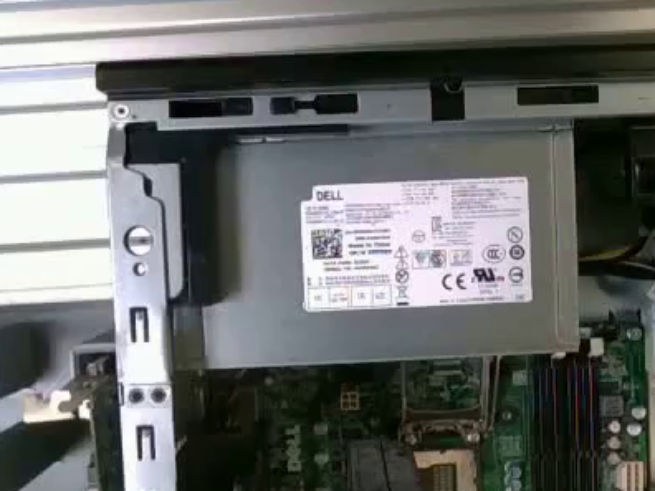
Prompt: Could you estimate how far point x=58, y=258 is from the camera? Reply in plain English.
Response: Depth: 37.9 centimeters.

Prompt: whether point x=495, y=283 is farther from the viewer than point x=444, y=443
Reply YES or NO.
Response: NO

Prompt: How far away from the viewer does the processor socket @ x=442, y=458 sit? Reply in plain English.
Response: Estimated at 36.3 centimeters.

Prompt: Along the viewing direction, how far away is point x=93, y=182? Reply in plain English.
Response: I'd estimate 38.0 centimeters.

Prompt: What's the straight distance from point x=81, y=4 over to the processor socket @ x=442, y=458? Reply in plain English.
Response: I'd say 33.0 centimeters.

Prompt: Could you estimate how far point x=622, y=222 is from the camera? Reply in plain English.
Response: Around 37.4 centimeters.

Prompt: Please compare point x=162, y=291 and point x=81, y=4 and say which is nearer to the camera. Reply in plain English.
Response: Point x=162, y=291 is nearer.

